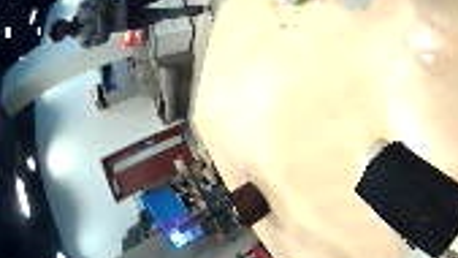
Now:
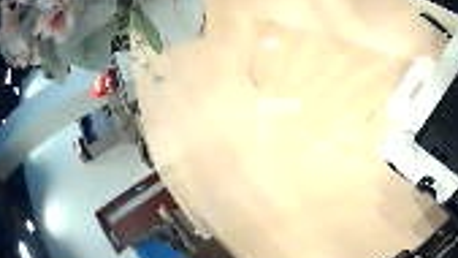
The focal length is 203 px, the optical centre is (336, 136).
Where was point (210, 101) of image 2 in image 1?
[351, 52]
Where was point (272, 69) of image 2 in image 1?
[422, 43]
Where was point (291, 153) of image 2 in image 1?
[415, 91]
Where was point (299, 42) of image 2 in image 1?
[444, 35]
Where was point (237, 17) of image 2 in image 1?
[405, 10]
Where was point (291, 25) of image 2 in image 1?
[442, 27]
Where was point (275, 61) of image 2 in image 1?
[426, 40]
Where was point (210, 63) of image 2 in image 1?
[366, 28]
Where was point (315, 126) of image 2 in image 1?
[439, 76]
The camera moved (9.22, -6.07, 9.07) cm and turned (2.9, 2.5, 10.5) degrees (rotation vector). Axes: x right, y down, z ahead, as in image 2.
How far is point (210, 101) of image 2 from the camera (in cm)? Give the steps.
Same point in image 1: (351, 52)
Lens distortion: too large to triangulate
Estimated depth ≈ 14.6 cm
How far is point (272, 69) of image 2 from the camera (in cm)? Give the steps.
Same point in image 1: (422, 43)
Lens distortion: too large to triangulate
Estimated depth ≈ 9.7 cm
